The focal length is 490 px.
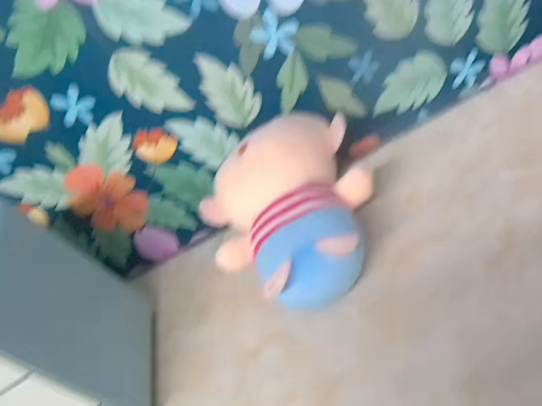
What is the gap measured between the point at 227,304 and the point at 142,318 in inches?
3.67

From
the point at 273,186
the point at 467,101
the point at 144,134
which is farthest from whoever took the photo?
the point at 144,134

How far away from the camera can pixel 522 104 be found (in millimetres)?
413

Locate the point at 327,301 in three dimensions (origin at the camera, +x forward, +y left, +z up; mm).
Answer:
(364, -45, -69)

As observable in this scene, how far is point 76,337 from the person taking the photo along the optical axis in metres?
0.409

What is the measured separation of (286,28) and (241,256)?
18.5cm

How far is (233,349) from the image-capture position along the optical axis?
417 millimetres

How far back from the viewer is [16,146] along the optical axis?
504mm

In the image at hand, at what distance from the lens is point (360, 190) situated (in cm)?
39.6

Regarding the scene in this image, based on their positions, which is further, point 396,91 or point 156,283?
point 156,283

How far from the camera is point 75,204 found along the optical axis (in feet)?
1.780

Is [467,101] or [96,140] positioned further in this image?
[96,140]

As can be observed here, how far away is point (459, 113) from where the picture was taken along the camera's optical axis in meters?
0.451

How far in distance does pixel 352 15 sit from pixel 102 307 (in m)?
0.320

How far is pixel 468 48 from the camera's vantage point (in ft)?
1.439

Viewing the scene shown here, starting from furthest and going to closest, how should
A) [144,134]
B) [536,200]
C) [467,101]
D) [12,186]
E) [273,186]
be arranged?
[12,186], [144,134], [467,101], [273,186], [536,200]

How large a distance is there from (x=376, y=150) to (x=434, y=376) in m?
0.243

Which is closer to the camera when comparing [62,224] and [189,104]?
[189,104]

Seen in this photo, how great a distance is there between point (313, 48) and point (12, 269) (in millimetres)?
286

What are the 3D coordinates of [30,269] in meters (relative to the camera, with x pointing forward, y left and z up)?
(0.415, 0.176, -0.050)

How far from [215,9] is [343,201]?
17.9cm

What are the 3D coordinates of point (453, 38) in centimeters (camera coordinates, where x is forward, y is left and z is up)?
(43.5, -16.7, 13.9)

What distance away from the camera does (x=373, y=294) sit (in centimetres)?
36.8
